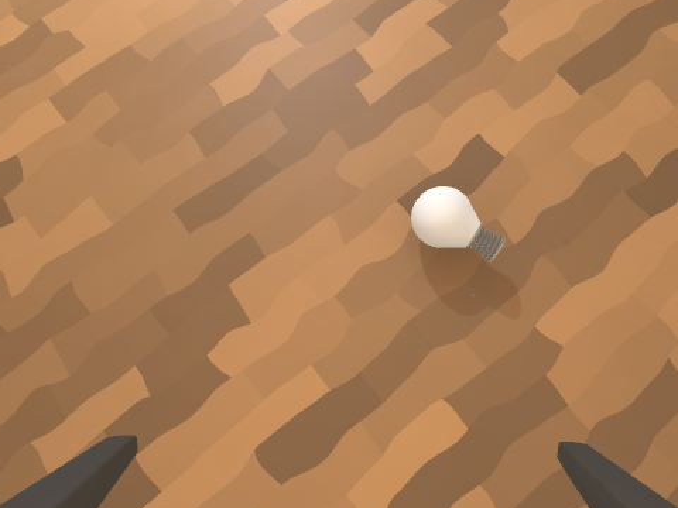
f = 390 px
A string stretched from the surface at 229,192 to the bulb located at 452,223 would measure 4 in.
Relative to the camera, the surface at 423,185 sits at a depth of 7 in.
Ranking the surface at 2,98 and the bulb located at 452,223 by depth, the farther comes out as the surface at 2,98.
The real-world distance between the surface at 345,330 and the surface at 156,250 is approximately 4 in.
